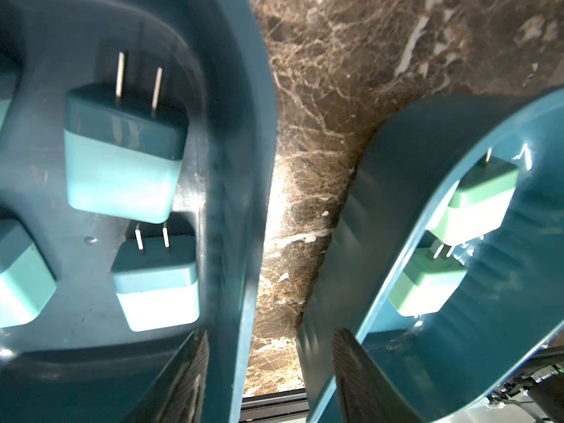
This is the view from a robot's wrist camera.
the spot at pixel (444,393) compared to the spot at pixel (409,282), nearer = spot at pixel (409,282)
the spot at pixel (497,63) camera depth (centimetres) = 14.0
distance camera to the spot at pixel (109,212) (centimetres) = 9.6
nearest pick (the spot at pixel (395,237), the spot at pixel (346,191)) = spot at pixel (395,237)
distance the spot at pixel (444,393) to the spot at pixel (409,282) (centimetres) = 12.1
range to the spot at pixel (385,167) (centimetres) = 11.7
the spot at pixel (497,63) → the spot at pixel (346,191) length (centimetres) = 10.5
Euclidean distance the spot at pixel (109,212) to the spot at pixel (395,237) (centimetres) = 12.0
